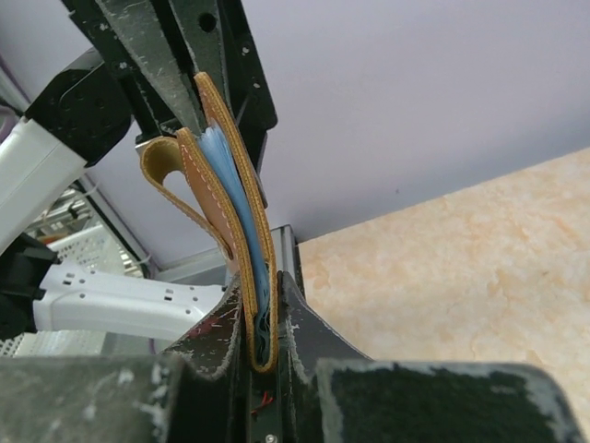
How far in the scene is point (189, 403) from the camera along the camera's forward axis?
0.036 m

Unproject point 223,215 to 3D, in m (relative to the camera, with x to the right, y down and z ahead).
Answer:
(-0.020, -0.002, 0.112)

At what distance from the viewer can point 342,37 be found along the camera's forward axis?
580mm

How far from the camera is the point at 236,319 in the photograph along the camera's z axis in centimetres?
9.5

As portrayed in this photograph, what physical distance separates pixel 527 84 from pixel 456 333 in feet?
1.370

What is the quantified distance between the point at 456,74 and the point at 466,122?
87 millimetres

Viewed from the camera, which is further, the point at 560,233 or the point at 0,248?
the point at 560,233

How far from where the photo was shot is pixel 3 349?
710 mm

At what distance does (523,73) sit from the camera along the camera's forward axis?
62.9cm

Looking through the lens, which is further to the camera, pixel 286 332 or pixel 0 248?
pixel 0 248

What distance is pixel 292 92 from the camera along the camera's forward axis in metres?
0.623

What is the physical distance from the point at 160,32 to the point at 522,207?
60.1 centimetres

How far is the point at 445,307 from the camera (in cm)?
52.8

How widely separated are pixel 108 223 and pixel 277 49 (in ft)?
1.409

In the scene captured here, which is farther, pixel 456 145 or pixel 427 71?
pixel 456 145

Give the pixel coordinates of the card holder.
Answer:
[213, 197]

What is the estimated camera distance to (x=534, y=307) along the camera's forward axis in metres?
0.487

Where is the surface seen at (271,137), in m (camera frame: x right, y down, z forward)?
(-0.040, -0.140, 0.666)
